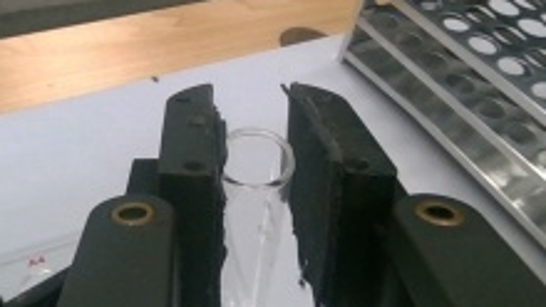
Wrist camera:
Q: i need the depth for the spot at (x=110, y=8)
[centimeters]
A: 153.3 centimeters.
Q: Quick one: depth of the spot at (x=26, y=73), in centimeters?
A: 36.3 centimeters.
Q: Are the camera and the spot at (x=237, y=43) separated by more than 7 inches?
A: Yes.
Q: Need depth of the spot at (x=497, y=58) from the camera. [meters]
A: 0.320 meters.
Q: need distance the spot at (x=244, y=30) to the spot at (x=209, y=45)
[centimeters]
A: 3.9 centimeters.
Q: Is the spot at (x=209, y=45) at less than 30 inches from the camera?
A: Yes.
